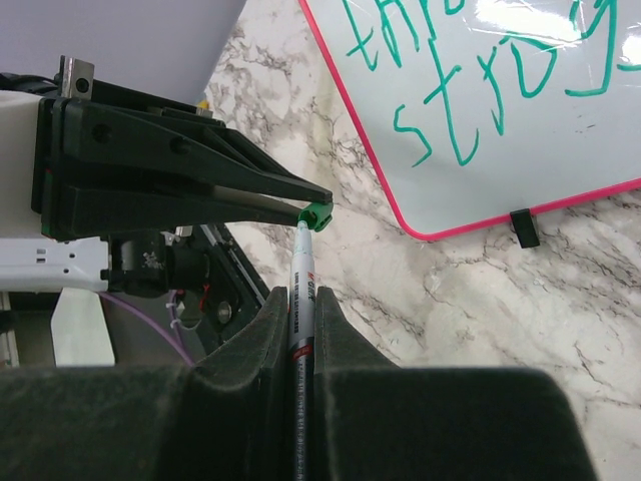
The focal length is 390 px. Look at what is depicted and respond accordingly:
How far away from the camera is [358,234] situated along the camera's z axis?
1.372 ft

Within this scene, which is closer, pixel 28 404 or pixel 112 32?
pixel 28 404

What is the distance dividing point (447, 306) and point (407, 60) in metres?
0.204

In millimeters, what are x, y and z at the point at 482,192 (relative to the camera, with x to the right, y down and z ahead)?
(121, -38, 297)

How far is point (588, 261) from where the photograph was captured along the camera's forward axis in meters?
0.281

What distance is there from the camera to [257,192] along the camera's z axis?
0.200 meters

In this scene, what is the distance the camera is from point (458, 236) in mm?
346

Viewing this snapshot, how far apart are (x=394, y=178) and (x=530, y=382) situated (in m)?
0.302

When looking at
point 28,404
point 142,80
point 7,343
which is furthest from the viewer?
point 7,343

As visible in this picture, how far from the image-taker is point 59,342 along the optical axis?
94.5cm

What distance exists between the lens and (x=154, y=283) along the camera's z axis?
49.3 cm

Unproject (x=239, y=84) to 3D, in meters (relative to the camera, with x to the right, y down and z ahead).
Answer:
(-0.125, -0.238, 0.590)

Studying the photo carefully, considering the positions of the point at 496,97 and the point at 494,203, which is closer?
the point at 496,97

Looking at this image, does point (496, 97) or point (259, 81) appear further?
point (259, 81)

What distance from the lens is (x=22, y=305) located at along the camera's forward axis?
8.006ft

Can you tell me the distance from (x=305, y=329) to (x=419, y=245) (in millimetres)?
269

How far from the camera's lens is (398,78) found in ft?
0.967

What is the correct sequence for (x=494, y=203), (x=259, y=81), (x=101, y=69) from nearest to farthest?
1. (x=494, y=203)
2. (x=259, y=81)
3. (x=101, y=69)

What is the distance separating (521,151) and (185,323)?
0.526m

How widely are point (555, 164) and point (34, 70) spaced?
67.2 centimetres

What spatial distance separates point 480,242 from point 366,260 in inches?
4.64

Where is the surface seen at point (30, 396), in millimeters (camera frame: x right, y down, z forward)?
(-27, 14, 35)

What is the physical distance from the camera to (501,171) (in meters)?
0.284
